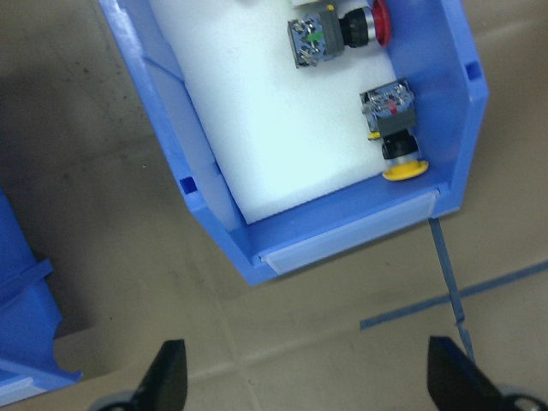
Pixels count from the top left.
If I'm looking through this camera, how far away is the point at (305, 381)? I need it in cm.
42.3 cm.
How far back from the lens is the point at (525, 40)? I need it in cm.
36.6 cm.
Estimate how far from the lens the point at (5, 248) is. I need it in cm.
35.2 cm.
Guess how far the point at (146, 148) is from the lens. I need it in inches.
14.8 in.
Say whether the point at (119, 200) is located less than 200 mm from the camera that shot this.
Nope.
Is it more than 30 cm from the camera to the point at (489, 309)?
Yep.
